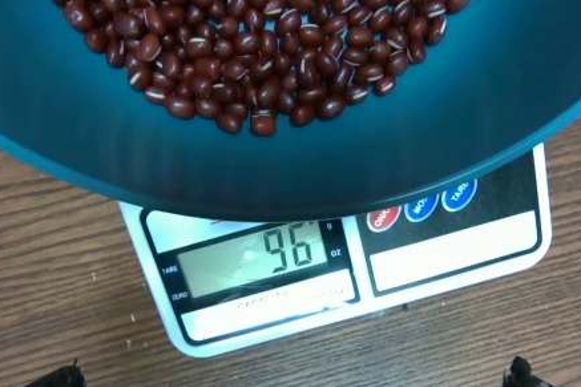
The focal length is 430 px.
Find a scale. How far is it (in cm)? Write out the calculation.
Pixel: (254, 281)
Endpoints: (148, 282), (549, 226)
Size in pixels = sqrt((549 - 148)^2 + (282 - 226)^2) = 405 px
True size ≈ 15.2 cm
Distance from the camera = focal length * true size / size in pixels = 430 * 15.2 / 405 = 16.1 cm
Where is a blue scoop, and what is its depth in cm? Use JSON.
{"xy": [529, 59], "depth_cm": 9.4}
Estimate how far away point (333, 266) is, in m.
0.161
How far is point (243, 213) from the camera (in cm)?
7.3
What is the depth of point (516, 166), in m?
0.158
